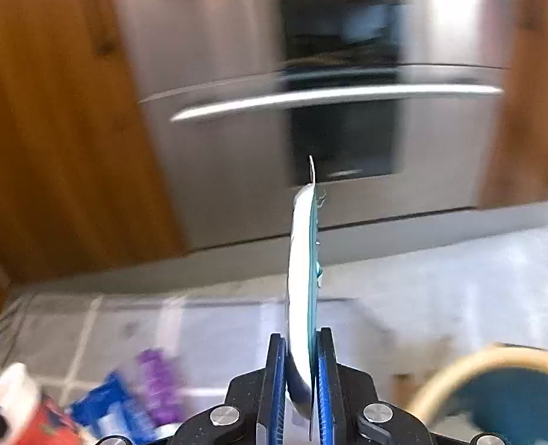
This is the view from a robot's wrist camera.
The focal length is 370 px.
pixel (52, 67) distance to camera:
43.3 centimeters.
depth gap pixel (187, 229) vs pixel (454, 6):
22.5 centimeters.
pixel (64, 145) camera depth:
51.5 centimeters.
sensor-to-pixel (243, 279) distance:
77.2 centimeters.
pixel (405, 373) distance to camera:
56.2 centimeters.
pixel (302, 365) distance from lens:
10.2 centimeters.
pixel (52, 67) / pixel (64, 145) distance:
13.2 centimeters.
